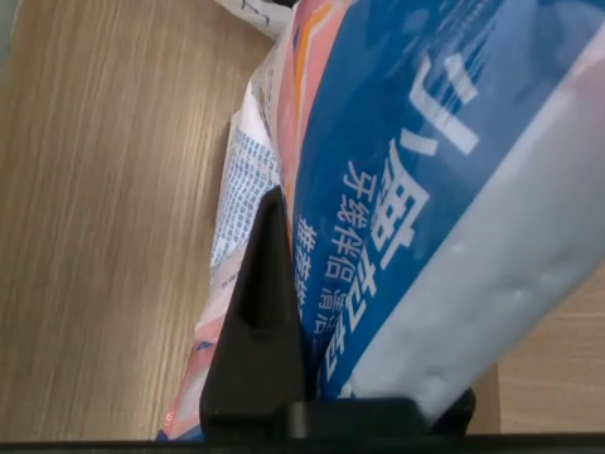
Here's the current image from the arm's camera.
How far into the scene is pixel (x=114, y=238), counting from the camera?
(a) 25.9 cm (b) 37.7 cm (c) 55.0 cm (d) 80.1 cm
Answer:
(a) 25.9 cm
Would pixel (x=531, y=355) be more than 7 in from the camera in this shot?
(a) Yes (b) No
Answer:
(a) Yes
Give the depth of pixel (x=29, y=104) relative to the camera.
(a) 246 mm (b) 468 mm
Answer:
(a) 246 mm
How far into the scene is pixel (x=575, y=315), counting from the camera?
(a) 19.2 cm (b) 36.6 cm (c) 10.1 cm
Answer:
(b) 36.6 cm
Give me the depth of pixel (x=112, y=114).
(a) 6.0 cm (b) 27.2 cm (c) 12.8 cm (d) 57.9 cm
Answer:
(b) 27.2 cm
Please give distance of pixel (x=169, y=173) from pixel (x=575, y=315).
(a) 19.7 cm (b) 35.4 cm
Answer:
(b) 35.4 cm
